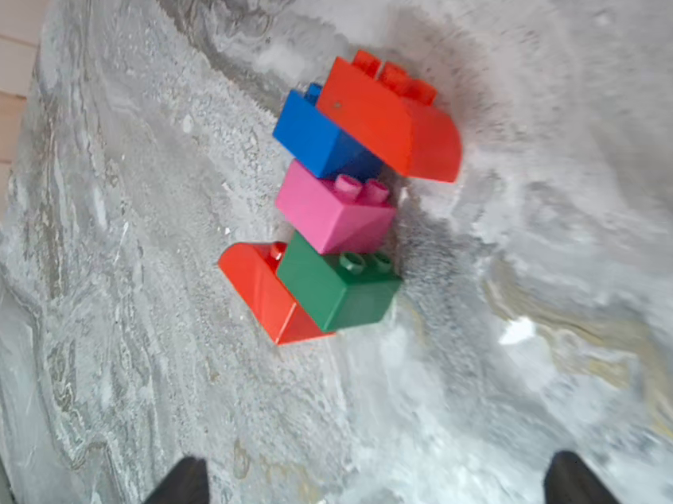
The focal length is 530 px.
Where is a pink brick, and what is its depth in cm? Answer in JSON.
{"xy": [340, 211], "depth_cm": 17.8}
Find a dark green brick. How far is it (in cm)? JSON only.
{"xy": [345, 286], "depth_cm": 17.6}
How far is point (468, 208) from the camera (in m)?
0.18
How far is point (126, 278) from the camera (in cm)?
33.5
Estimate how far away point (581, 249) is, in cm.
15.8
